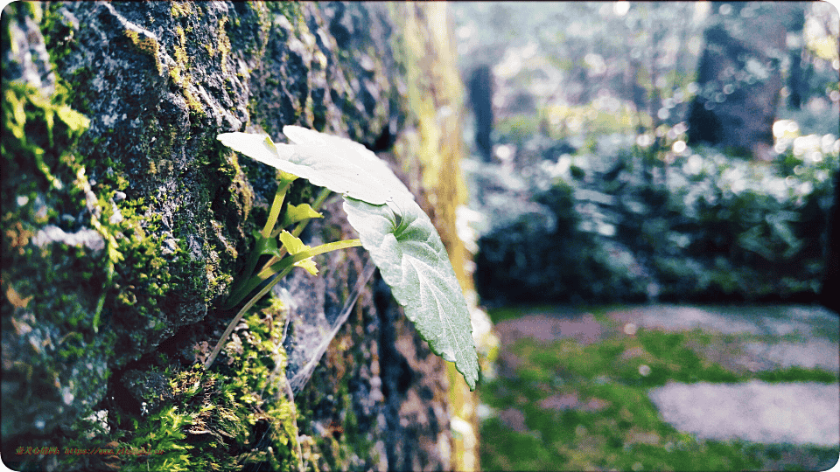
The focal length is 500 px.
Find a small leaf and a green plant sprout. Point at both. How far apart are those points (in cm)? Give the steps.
Small leaf: at (417, 276), depth ≈ 10.7 cm
Green plant sprout: at (375, 231), depth ≈ 10.4 cm
Difference across the image ≈ 1.3 cm
Depth difference = 10.7 − 10.4 = 0.3 cm
Straight-line distance = √(difference across the image² + depth difference²) = √(1.3² + 0.3²) = 1.3 cm
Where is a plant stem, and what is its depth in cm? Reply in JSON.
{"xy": [277, 276], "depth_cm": 12.7}
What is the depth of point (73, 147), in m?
0.094
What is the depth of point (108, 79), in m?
0.102
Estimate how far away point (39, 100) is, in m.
0.086
